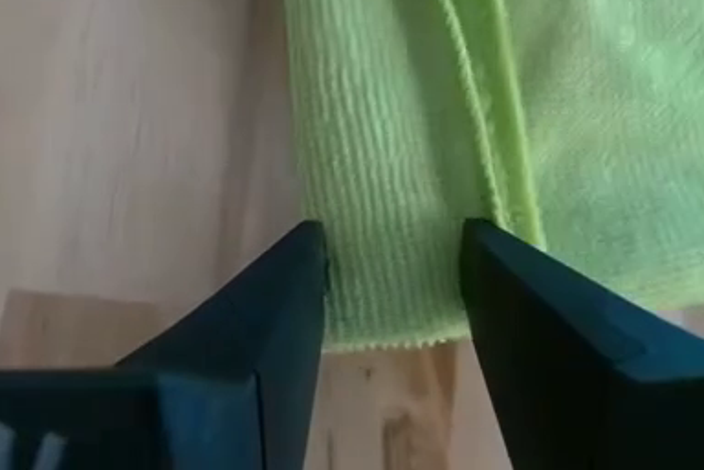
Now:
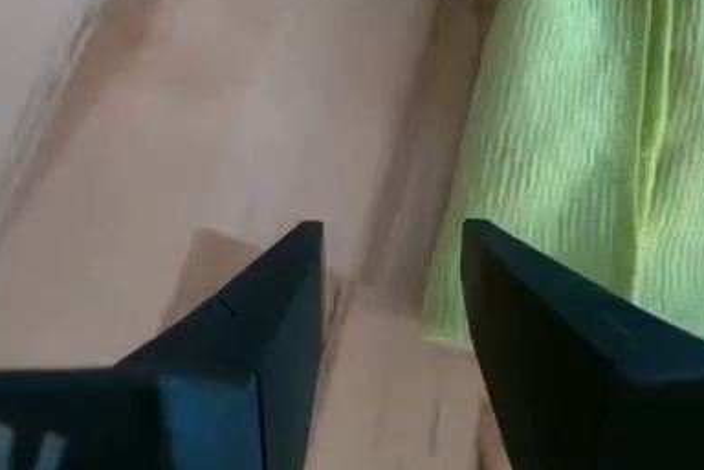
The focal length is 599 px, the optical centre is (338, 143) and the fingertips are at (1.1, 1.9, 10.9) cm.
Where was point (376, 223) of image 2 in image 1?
[224, 234]
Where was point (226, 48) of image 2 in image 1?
[7, 61]
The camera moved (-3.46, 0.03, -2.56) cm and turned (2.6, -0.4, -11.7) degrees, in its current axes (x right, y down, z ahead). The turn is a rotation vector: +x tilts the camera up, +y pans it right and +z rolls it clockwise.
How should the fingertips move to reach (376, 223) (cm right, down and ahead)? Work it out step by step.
Match in image 1: (224, 234)
Lens distortion: small
Without the rotation = (224, 234) rotated by (-2.6, 0.4, 11.7) degrees = (209, 237)
Parallax in x = 209 - 376 = -167 px
Pixels from centre = 209 - 338 = -129 px
Depth = (focal length * move right - pixels from centre * move ahead) / parallax = (599 * (-3.46) - (-129) * (-2.56)) / (-167) = (-2072.54 - 330.24) / (-167) = -2402.78 / (-167) = 14.4 cm
Right of the camera = (x - centre x) * depth / focal length = (376 - 338) * 14.4 / 599 = 0.9 cm
Down from the camera = (y - centre y) * depth / focal length = (223 - 143) * 14.4 / 599 = 1.9 cm
Offset = (right, down, depth) - fingertips = (0.9, 1.9, 14.4) - (1.1, 1.9, 10.9) = (-0.2, 0.0, 3.5) cm
If I closed now, would that point be between the fingertips? no
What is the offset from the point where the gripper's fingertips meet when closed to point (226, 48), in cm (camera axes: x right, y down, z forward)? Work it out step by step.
Match in image 1: (7, 61)
Lens distortion: small
Without the rotation = (7, 61) rotated by (-2.6, 0.4, 11.7) degrees = (35, 25)
Parallax in x = 35 - 226 = -191 px
Pixels from centre = 35 - 338 = -303 px
Depth = (focal length * move right - pixels from centre * move ahead) / parallax = (599 * (-3.46) - (-303) * (-2.56)) / (-191) = (-2072.54 - 775.68) / (-191) = -2848.22 / (-191) = 14.9 cm
Right of the camera = (x - centre x) * depth / focal length = (226 - 338) * 14.9 / 599 = -2.8 cm
Down from the camera = (y - centre y) * depth / focal length = (48 - 143) * 14.9 / 599 = -2.4 cm
Offset = (right, down, depth) - fingertips = (-2.8, -2.4, 14.9) - (1.1, 1.9, 10.9) = (-3.9, -4.3, 4.0) cm
If I closed now, would that point be between the fingertips? no
